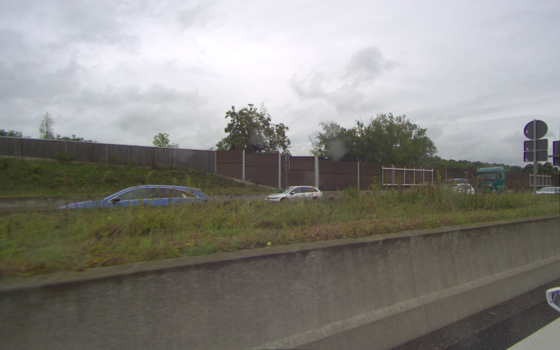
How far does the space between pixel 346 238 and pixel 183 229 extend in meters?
2.04

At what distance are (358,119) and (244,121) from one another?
2915 centimetres

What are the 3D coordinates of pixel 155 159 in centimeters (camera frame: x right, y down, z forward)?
(-1267, -171, 2874)

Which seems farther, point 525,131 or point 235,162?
point 235,162

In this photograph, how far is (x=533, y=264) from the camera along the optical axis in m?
4.28

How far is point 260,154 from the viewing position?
31.3 m

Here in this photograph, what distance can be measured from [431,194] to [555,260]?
3.08 metres

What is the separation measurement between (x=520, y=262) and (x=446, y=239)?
1.72 m

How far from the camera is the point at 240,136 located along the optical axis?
35333 mm

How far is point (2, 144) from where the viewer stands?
2285cm

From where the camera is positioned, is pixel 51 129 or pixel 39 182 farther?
pixel 51 129

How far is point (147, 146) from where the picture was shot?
28.4 meters

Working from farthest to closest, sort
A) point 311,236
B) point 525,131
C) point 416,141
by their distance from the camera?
point 416,141 > point 525,131 > point 311,236

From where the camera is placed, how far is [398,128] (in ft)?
201

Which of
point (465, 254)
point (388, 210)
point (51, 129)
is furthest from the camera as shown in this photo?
point (51, 129)

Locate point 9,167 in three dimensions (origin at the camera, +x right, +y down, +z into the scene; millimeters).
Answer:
(-20048, -701, 21098)

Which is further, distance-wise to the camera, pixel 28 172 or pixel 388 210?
pixel 28 172

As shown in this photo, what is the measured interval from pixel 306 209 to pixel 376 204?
6.20 feet

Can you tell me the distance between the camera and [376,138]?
185 feet

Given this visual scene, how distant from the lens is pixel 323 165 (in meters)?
31.1

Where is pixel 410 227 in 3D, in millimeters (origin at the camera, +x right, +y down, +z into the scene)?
(1512, 578, 3393)

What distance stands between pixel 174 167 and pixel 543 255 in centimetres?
2916

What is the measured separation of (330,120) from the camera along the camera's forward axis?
6717cm
